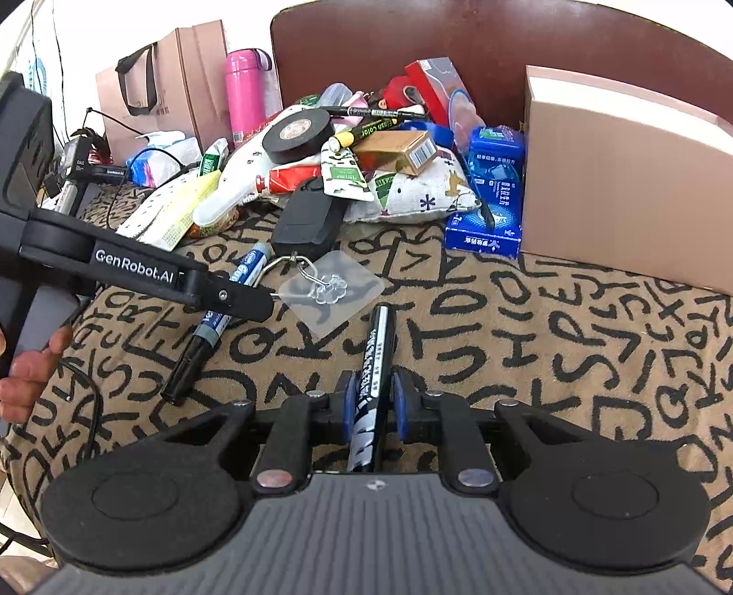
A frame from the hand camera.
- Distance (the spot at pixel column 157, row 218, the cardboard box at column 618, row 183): 41.9 centimeters.
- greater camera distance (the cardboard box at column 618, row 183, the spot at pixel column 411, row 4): The spot at pixel column 411, row 4.
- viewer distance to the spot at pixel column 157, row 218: 31.0 centimeters.
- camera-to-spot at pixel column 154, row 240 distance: 27.6 centimeters.
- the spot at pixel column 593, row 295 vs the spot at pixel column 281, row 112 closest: The spot at pixel column 593, row 295.
